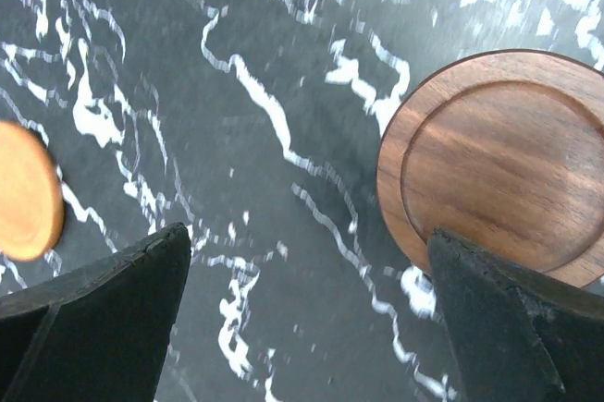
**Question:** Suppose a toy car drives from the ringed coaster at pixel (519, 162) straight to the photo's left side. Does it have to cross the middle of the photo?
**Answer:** Yes

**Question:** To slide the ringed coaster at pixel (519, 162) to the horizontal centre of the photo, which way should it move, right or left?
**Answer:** Left

